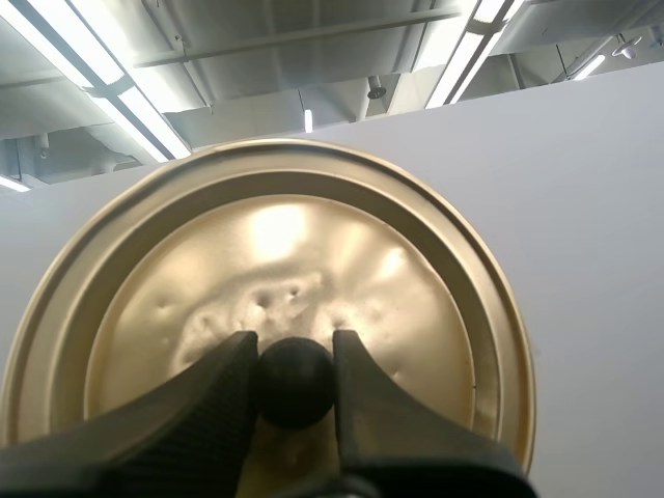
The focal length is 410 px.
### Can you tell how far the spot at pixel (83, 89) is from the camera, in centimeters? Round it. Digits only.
206

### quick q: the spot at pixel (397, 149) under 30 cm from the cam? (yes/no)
No

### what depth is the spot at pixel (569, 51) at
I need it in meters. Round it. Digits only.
3.05

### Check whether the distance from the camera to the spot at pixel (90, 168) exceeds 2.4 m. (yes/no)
Yes

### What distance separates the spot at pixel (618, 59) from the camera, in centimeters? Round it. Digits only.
290

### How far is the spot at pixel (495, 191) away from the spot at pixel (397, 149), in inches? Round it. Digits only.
4

